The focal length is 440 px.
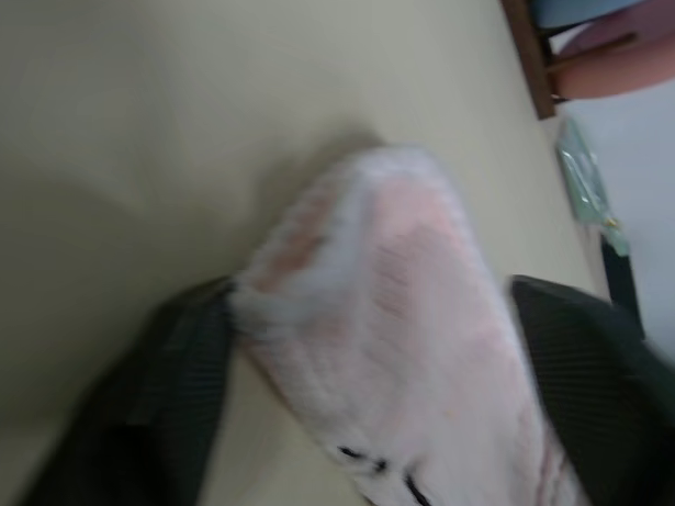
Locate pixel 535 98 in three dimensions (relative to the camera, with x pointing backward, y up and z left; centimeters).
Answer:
(-44.2, 15.9, -20.2)

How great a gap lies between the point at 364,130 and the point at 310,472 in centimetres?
10.0

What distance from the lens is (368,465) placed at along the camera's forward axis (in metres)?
0.108

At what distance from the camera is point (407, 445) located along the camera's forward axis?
121 mm

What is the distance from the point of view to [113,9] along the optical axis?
80mm

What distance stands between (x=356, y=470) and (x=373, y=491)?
0.42 inches

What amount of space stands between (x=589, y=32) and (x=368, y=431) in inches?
18.91

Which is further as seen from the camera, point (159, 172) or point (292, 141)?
point (292, 141)

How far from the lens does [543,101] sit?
44.5cm

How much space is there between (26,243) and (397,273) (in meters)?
0.093

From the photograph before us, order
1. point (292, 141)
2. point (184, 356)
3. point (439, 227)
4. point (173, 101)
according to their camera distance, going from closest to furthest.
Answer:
point (184, 356) → point (173, 101) → point (292, 141) → point (439, 227)

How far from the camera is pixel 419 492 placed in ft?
0.401

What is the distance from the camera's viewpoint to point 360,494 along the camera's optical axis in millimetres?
112

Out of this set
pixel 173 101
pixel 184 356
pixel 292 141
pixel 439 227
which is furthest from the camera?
pixel 439 227

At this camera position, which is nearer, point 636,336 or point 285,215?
point 636,336

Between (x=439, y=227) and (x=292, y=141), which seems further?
(x=439, y=227)

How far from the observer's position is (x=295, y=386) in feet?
0.312

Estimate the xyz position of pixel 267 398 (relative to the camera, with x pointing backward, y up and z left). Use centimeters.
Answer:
(-9.0, -3.1, 1.5)

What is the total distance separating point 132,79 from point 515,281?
0.093 meters

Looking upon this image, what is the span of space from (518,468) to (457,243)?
0.323 feet

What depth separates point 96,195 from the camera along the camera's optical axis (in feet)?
0.240

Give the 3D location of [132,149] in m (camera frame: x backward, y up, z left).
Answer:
(-0.079, 0.019, 0.038)

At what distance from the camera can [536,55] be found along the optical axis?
420mm
